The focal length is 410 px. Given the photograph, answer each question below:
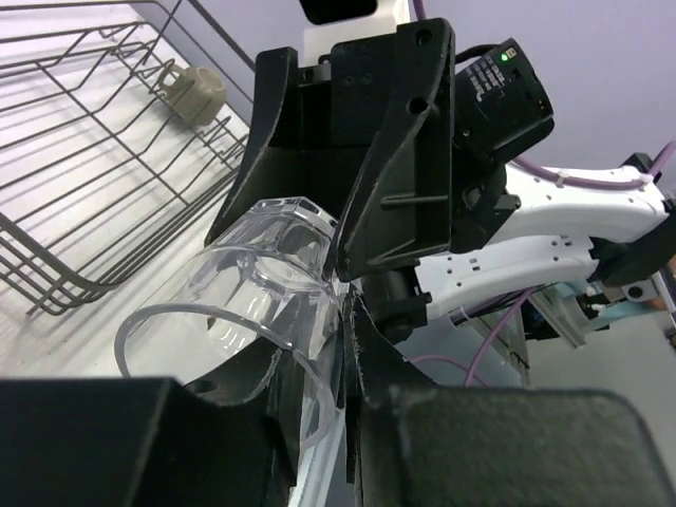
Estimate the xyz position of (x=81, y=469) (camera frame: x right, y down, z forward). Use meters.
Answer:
(-0.020, 0.016, 0.031)

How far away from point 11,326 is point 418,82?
34.2 cm

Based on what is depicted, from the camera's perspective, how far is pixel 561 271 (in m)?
0.453

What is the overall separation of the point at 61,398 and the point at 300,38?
0.696 m

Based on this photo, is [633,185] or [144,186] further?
[144,186]

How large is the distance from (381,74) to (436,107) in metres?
0.036

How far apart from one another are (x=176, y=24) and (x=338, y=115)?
2.000 ft

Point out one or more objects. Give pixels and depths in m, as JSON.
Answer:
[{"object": "olive-grey mug", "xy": [195, 94], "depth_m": 0.512}]

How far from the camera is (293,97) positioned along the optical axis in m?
0.201

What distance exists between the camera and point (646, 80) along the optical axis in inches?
22.70

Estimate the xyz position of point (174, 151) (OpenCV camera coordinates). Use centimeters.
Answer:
(-21.7, -13.5, 52.4)

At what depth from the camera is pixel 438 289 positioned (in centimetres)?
46.8

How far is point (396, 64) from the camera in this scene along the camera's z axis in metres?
0.171

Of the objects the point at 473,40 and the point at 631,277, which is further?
the point at 473,40

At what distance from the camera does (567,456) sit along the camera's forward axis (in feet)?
0.104

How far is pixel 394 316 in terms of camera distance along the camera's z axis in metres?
0.465

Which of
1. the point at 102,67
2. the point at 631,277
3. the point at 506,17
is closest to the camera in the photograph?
the point at 631,277

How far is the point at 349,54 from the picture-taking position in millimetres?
196
